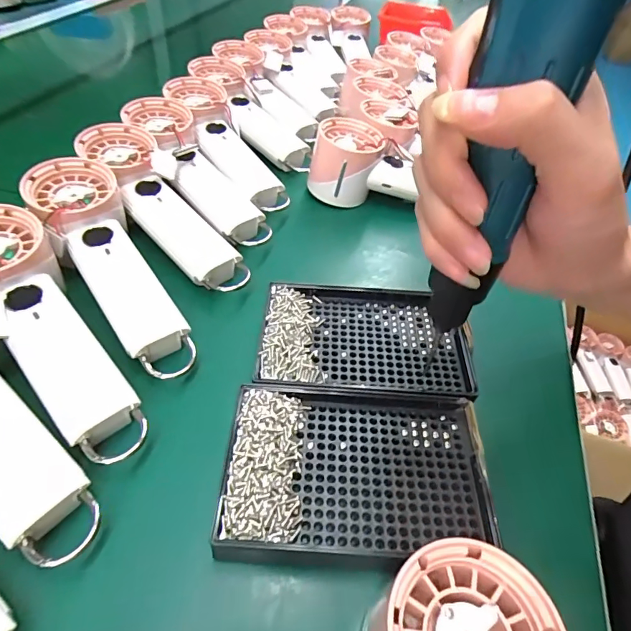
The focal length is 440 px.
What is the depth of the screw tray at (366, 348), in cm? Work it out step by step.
Opposite edges: (262, 332), (469, 349)
Physical size ≈ 14.1 cm
Size in pixels = √((469 − 262)² + (349 − 332)²) = 208 px
Depth = focal length × physical size / size in pixels = 440 × 14.1 / 208 = 29.8 cm
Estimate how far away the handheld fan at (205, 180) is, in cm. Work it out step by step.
Opposite edges: (142, 98), (248, 246)
Physical size ≈ 16.0 cm
Size in pixels = √((248 − 142)² + (246 − 98)²) = 182 px
Depth = focal length × physical size / size in pixels = 440 × 16.0 / 182 = 38.7 cm
